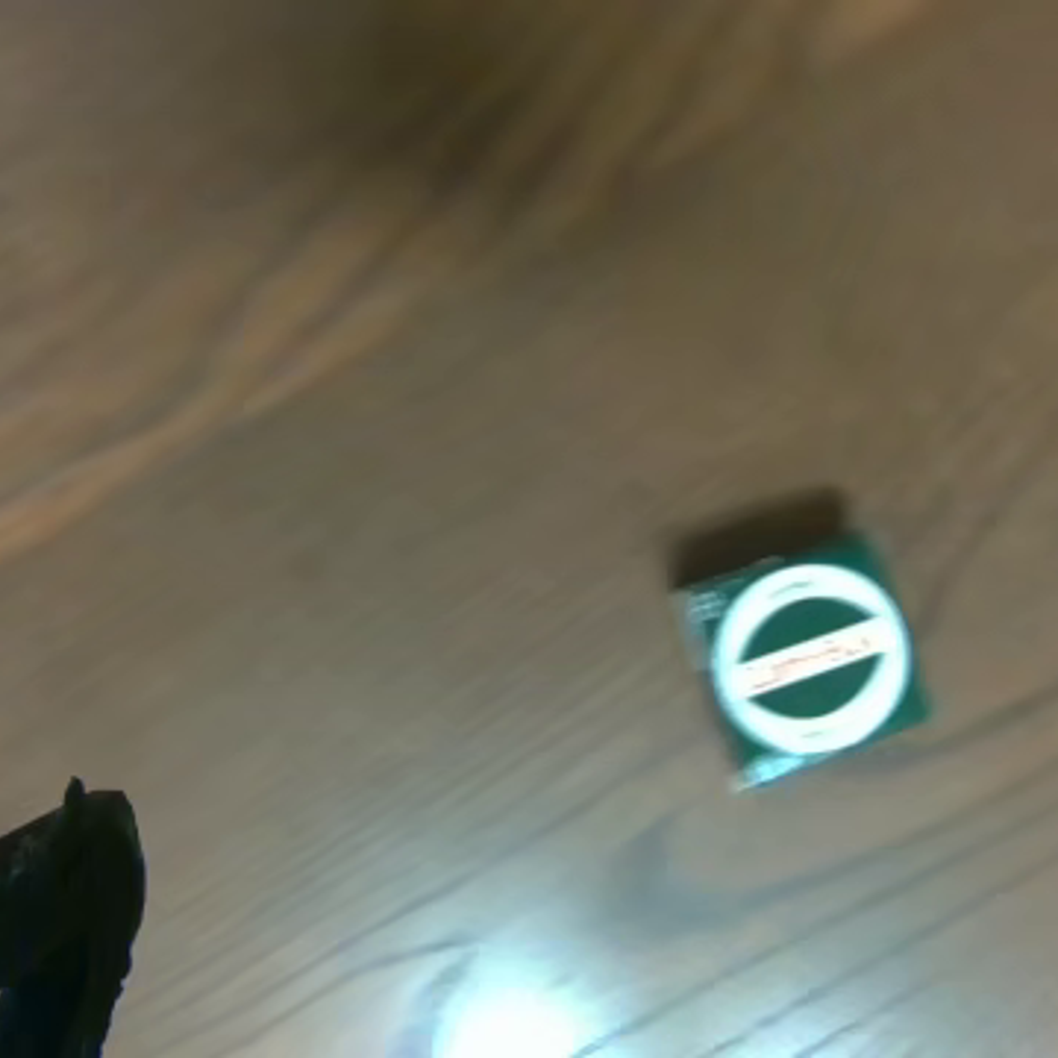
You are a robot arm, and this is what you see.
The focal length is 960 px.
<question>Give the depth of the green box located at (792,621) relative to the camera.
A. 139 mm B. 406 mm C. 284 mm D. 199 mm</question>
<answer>C.</answer>
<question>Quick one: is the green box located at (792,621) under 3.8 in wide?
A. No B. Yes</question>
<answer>B.</answer>
